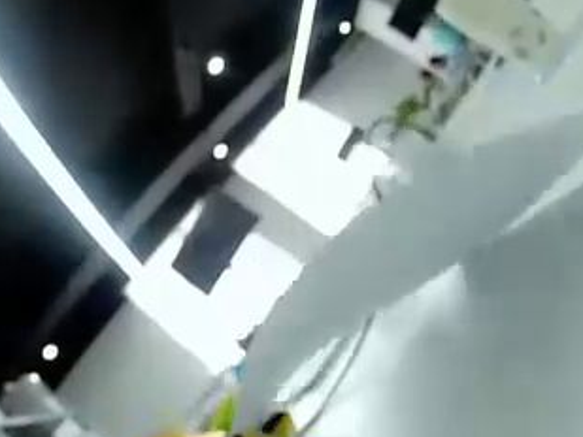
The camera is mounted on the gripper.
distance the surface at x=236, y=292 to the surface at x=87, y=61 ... 3.17 meters
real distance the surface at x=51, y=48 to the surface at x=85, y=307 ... 3.44 meters
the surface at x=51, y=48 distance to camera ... 2.14 meters
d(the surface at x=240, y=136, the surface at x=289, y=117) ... 0.82 meters
